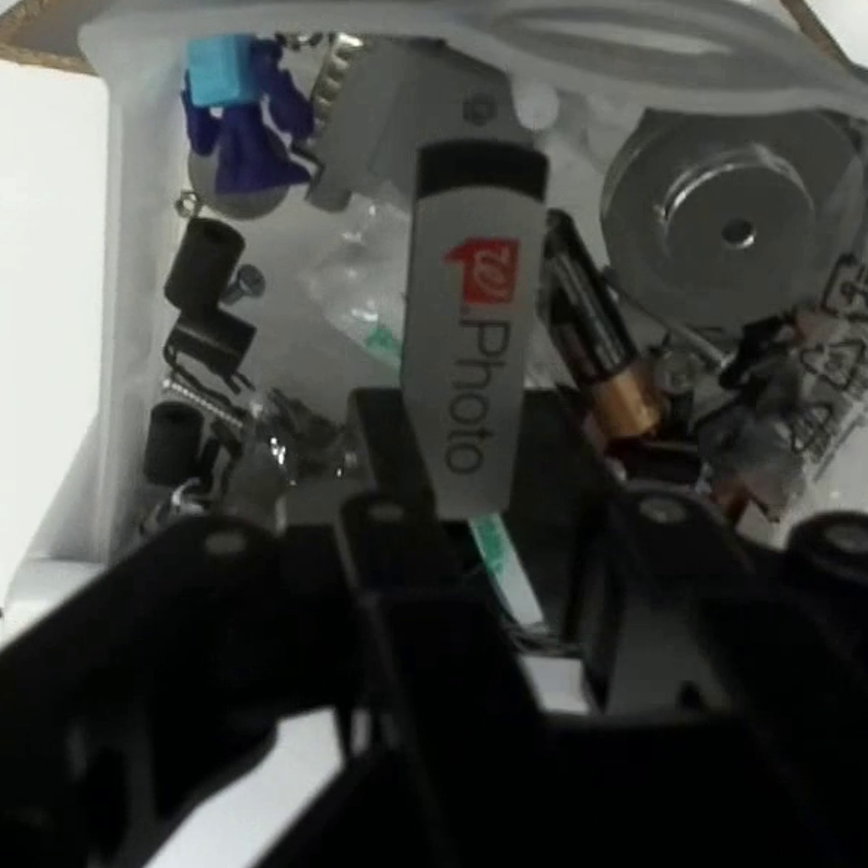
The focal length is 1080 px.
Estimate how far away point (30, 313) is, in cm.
35.9
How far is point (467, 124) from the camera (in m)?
0.179
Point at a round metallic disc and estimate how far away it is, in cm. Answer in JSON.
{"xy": [735, 188], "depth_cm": 17.8}
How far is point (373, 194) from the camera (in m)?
0.190
